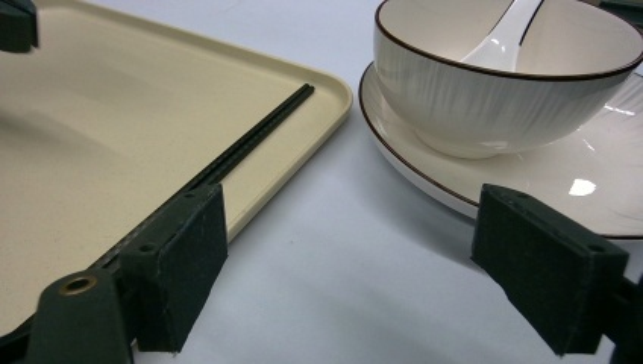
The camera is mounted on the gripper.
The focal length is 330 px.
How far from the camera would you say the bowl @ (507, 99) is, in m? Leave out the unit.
0.123
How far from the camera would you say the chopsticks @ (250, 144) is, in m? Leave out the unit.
0.189
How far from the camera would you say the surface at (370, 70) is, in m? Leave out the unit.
0.202
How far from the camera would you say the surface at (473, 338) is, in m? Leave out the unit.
0.118
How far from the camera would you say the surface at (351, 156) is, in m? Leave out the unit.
0.191
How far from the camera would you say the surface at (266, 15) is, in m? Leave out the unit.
0.348
